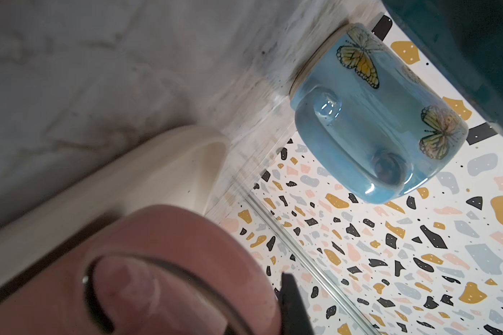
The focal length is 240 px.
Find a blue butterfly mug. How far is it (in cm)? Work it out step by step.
Location: (376, 126)
Edges: (308, 61), (429, 177)
Size in the image = √((429 - 308)² + (177 - 61)²) = 168 px
True size ≈ 11.1 cm
Depth = focal length × true size / size in the image = 240 × 11.1 / 168 = 15.9 cm
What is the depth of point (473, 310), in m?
0.52
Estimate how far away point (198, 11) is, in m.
0.07
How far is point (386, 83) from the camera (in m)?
0.17
